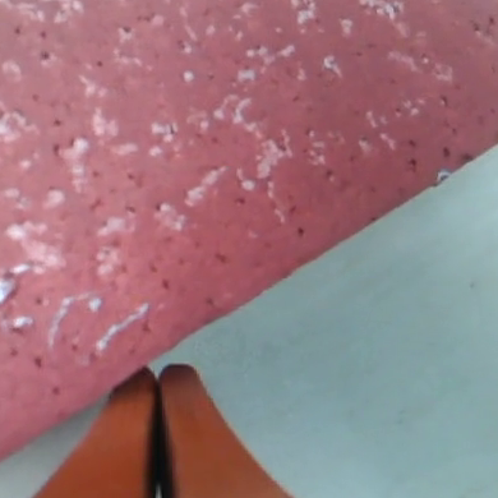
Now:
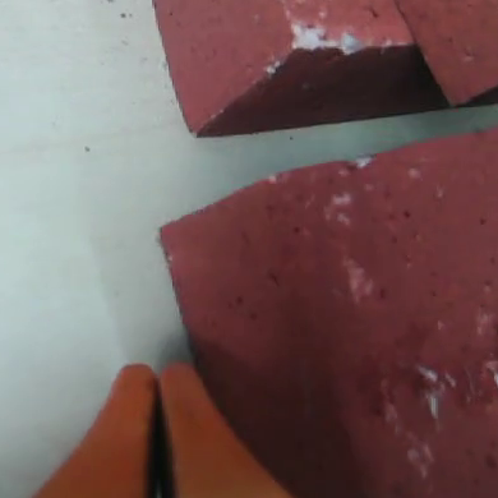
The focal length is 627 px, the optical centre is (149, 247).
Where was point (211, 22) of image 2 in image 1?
out of view
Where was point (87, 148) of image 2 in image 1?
out of view
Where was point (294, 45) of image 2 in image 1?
out of view
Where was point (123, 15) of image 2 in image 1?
out of view
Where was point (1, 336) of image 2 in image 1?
out of view
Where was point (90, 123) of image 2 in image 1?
out of view
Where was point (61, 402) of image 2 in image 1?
out of view
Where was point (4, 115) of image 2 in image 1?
out of view
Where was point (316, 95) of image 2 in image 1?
out of view
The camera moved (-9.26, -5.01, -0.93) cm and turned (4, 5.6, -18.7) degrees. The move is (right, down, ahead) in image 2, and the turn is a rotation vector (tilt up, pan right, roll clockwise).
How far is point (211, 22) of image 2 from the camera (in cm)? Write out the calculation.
Match in image 1: out of view, so can't triangulate
Depth ≈ 14.1 cm
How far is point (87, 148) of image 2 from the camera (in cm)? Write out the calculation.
Match in image 1: out of view, so can't triangulate
Depth ≈ 15.0 cm
